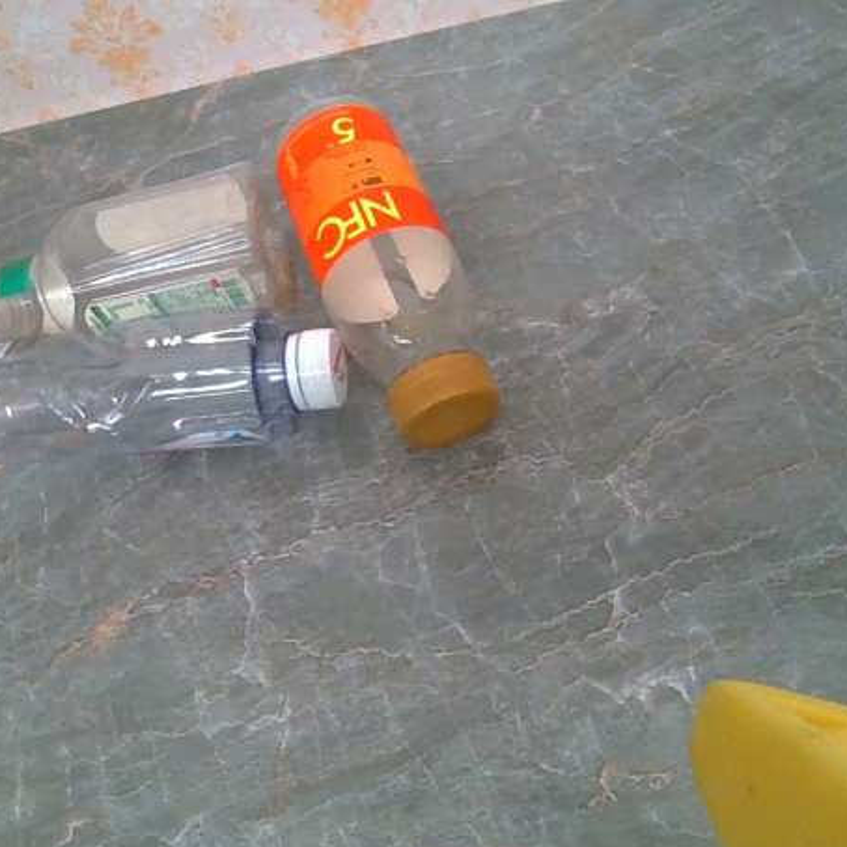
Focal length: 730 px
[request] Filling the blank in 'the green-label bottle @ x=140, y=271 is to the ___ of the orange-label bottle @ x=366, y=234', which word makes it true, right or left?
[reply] left
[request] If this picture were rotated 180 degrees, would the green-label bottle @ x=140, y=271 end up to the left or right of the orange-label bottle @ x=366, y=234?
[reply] right
